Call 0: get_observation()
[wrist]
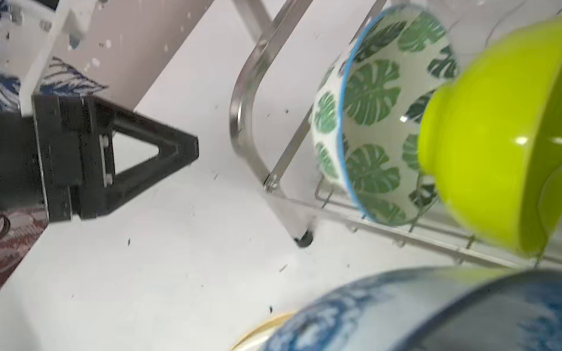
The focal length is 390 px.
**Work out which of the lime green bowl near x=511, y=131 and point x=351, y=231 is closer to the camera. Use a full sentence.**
Of the lime green bowl near x=511, y=131 and point x=351, y=231, the one in front from the camera's view is the lime green bowl near x=511, y=131.

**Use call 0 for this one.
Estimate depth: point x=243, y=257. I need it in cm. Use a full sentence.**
The camera sees point x=243, y=257 at a depth of 38.6cm.

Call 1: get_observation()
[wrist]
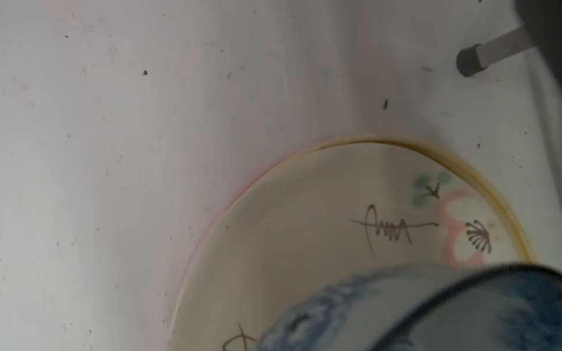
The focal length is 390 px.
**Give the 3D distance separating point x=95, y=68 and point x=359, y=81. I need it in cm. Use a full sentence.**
Point x=95, y=68 and point x=359, y=81 are 14.5cm apart.

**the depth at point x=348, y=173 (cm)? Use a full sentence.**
From the lens, point x=348, y=173 is about 19.5cm away.

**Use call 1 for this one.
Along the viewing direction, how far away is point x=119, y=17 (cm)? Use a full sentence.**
Point x=119, y=17 is at a depth of 18.3cm.

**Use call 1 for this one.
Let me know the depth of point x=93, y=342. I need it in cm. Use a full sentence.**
The depth at point x=93, y=342 is 16.5cm.

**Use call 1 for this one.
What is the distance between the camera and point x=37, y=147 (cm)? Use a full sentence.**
The distance between the camera and point x=37, y=147 comes out to 16.2cm.

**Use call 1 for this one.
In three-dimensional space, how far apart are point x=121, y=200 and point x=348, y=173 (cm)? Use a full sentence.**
Point x=121, y=200 and point x=348, y=173 are 10.8cm apart.

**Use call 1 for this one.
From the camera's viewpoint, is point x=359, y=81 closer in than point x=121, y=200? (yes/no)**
no

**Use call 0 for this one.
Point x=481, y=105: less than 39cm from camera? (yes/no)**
yes

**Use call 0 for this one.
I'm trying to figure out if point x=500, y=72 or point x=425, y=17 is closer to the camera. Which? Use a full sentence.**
Between point x=500, y=72 and point x=425, y=17, the one that comes first in depth is point x=500, y=72.

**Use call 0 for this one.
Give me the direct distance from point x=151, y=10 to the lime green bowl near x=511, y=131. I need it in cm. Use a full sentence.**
A string stretched from point x=151, y=10 to the lime green bowl near x=511, y=131 would measure 69.3cm.

